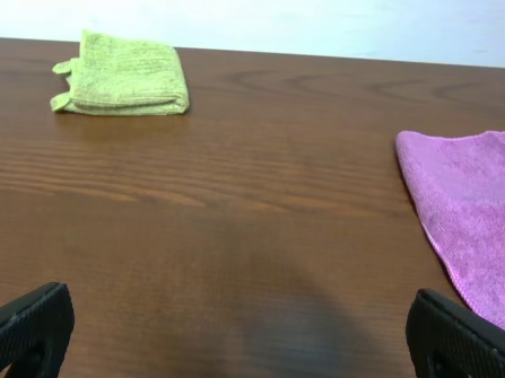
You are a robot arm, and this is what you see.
Give the lateral move that would center the gripper on the mauve cloth at (502,185). Answer in inches.
10.1 in to the right
If you want to line up with the green cloth at (125,77), is it a left or a right move?
Left
Along the approach direction, how far must the gripper still advance to reach the mauve cloth at (502,185)? Answer in inches.
9.6 in
How much reach is still needed along the approach axis to get level with the green cloth at (125,77)? Answer in inches.
14.6 in
